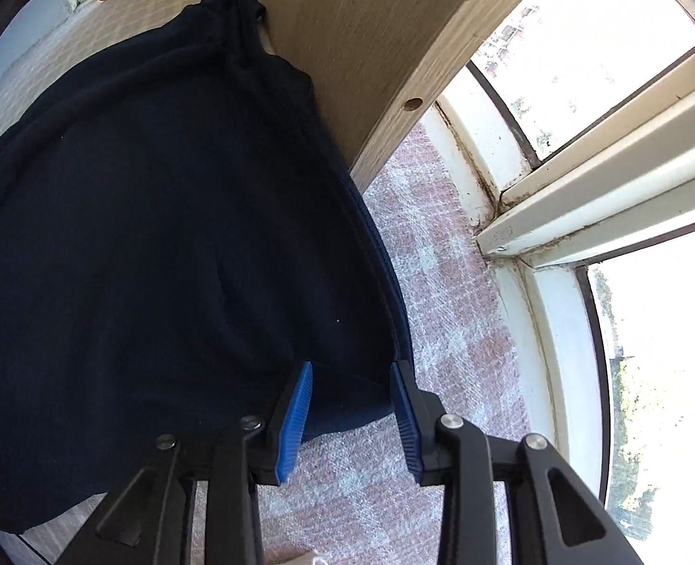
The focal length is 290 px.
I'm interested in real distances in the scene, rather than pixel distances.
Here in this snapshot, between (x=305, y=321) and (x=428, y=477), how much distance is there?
10.5 centimetres

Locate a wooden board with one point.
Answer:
(373, 48)

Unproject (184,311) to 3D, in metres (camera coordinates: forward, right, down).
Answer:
(0.144, -0.092, 0.015)

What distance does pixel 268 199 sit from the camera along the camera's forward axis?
6.36 inches

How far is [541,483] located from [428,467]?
0.104 feet

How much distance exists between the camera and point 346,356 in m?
0.15

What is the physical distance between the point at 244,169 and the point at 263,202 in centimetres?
2.8

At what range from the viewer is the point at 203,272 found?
147mm

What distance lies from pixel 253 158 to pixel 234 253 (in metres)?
0.06

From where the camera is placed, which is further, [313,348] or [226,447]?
[313,348]

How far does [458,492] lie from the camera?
49 mm

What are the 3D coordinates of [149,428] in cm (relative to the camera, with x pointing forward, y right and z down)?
(12.0, -11.2, 8.1)

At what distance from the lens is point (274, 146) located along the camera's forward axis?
16.8 centimetres

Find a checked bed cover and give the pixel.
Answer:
(448,317)

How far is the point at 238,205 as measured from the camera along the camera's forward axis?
159 mm

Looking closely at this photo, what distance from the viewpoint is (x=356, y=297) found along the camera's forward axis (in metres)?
0.15

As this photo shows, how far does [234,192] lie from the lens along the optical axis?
0.527 ft

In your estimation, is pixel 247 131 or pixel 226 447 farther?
pixel 247 131

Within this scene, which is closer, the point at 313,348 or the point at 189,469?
the point at 189,469
